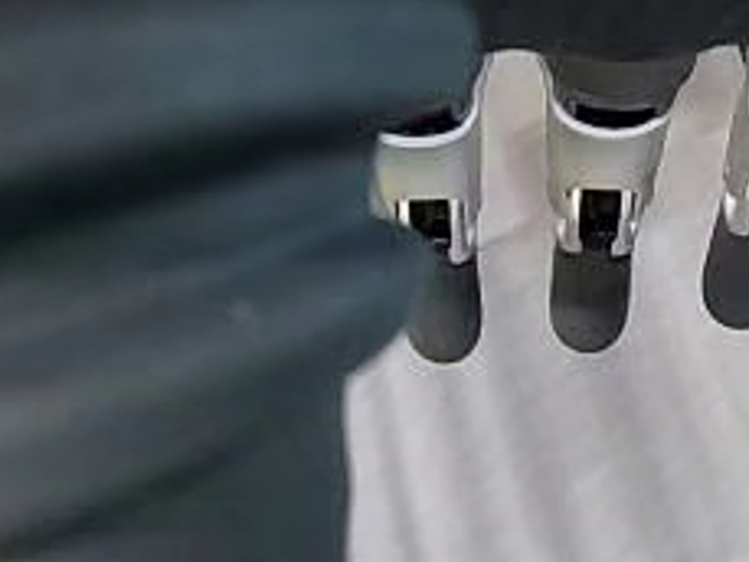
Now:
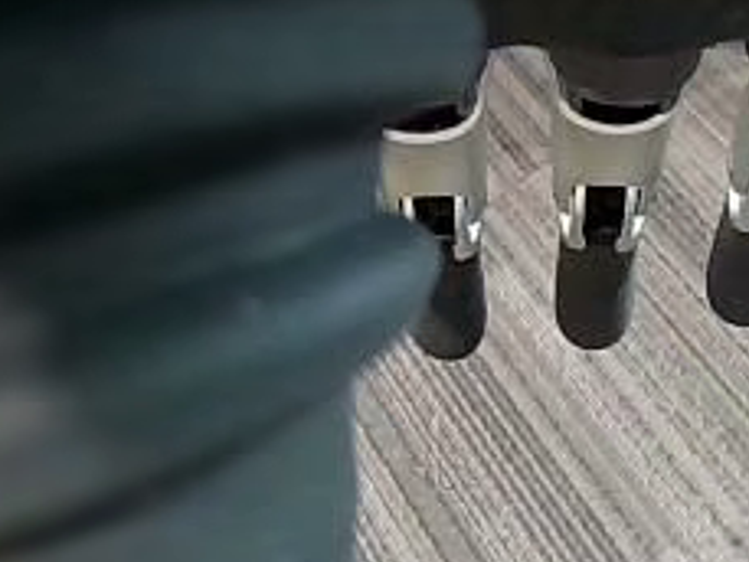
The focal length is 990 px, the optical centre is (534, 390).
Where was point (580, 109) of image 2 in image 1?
on the gripper
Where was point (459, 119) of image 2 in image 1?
on the gripper
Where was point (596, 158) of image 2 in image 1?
on the gripper
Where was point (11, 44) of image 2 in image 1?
on the gripper
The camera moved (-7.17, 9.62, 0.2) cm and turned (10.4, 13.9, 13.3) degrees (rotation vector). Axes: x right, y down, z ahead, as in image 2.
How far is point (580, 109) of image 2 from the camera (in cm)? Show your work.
In image 1: it moves with the camera, so can't triangulate
Depth by eye ≈ 13.4 cm
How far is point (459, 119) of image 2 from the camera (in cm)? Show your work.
In image 1: it moves with the camera, so can't triangulate
Depth by eye ≈ 12.6 cm
